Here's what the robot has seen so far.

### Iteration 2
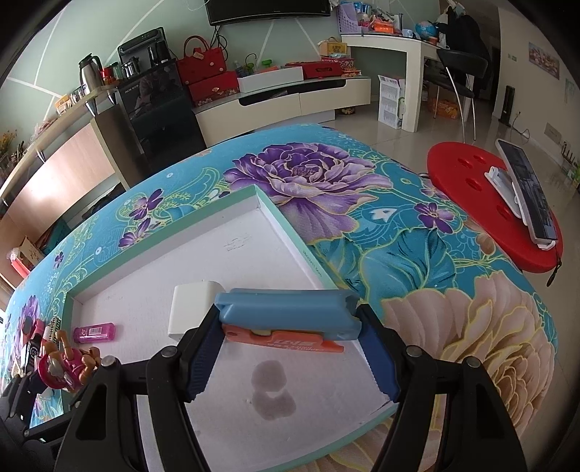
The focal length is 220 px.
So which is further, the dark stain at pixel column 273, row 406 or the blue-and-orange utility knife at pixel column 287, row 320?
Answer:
The farther one is the dark stain.
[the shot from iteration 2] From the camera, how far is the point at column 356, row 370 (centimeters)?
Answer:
Looks like 12.8 cm.

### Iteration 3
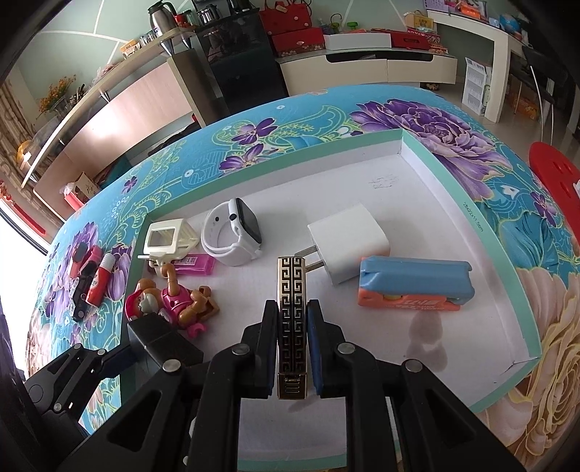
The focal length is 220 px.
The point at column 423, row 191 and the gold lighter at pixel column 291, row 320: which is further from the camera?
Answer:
The point at column 423, row 191 is the farther one.
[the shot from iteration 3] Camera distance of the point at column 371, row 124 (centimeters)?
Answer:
Roughly 23.3 cm from the viewpoint.
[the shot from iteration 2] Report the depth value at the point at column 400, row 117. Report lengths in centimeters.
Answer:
125.1 cm from the camera.
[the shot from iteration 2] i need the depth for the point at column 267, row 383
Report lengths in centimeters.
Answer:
The camera is 13.1 cm from the point at column 267, row 383.
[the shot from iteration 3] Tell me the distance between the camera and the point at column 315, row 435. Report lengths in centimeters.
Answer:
It's roughly 9.9 cm from the lens.
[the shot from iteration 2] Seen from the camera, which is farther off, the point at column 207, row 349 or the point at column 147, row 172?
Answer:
It would be the point at column 147, row 172.
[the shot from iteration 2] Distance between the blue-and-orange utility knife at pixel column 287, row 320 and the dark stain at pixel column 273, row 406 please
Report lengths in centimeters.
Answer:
Around 7.9 cm.
